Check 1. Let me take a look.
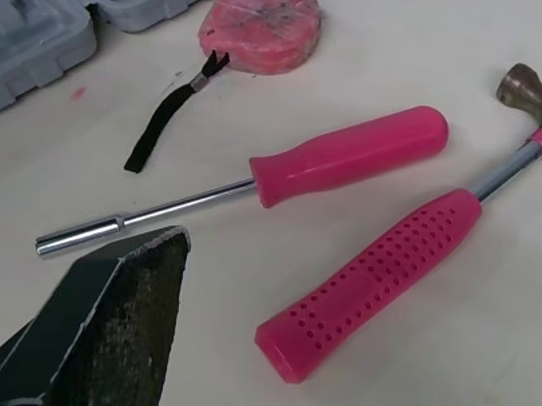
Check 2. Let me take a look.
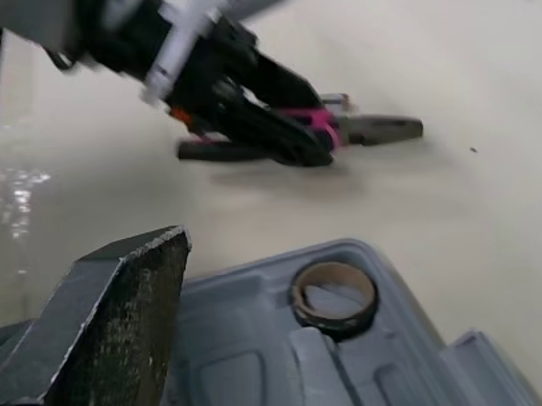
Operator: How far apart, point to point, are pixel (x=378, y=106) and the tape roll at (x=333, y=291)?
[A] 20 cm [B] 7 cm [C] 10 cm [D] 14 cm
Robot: A
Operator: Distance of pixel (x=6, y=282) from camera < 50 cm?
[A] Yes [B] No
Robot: A
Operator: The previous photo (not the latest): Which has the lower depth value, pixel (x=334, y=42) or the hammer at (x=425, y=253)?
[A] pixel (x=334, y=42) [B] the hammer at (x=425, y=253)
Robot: B
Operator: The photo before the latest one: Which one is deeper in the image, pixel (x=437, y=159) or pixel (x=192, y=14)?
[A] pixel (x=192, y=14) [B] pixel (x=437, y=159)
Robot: A
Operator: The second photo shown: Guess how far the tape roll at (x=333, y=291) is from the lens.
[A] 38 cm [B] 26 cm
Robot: B
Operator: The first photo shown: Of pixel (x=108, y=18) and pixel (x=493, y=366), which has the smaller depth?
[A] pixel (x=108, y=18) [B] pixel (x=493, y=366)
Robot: B
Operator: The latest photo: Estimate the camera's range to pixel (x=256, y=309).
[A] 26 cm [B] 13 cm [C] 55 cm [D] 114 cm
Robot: A
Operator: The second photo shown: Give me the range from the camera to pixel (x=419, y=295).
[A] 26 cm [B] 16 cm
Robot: A
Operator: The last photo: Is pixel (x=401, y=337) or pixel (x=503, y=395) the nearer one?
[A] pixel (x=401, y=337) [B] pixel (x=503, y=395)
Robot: B
